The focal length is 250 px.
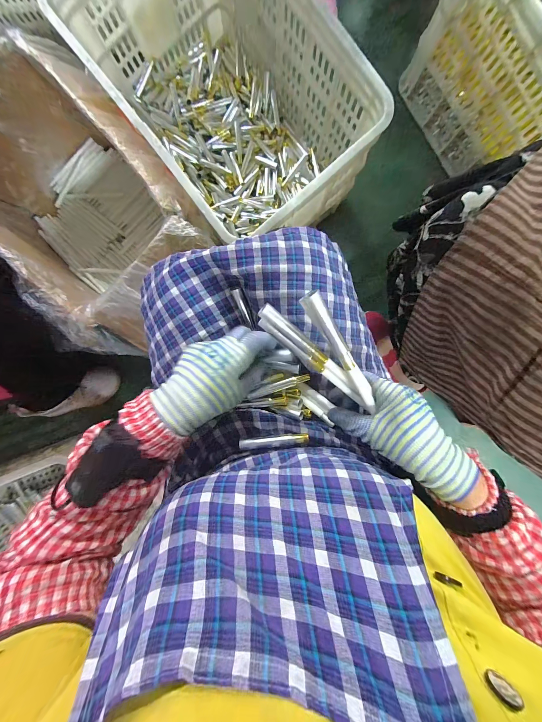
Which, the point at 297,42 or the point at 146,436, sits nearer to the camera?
the point at 146,436

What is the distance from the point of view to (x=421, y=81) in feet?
1.973

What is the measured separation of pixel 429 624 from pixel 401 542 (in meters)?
0.040

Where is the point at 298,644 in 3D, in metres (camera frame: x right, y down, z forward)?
(0.016, 0.163, 0.145)

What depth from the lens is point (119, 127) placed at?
45.1 centimetres

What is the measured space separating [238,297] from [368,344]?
0.193m

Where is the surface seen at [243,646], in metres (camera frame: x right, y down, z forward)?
(-0.015, 0.158, 0.140)

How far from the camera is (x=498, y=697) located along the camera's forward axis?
131 millimetres

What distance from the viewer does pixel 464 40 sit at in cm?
49.1

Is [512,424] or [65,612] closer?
[65,612]

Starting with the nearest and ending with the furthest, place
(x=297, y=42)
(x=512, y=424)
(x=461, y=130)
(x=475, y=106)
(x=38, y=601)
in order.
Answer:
(x=38, y=601) < (x=512, y=424) < (x=297, y=42) < (x=475, y=106) < (x=461, y=130)

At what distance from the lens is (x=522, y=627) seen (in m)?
0.220

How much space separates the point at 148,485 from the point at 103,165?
76.4 centimetres

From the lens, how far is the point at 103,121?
0.428m

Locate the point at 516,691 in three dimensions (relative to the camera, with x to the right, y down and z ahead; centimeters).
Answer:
(12.9, 17.4, 13.3)

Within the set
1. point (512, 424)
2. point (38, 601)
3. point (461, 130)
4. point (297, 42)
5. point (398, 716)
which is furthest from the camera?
point (461, 130)

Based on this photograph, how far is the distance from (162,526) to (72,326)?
0.418 m

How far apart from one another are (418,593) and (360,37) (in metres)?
1.188

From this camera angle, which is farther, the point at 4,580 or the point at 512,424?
the point at 512,424

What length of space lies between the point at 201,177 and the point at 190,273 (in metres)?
0.492

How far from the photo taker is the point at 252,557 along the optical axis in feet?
0.584

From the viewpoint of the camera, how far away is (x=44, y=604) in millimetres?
209

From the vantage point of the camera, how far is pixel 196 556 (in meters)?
0.177
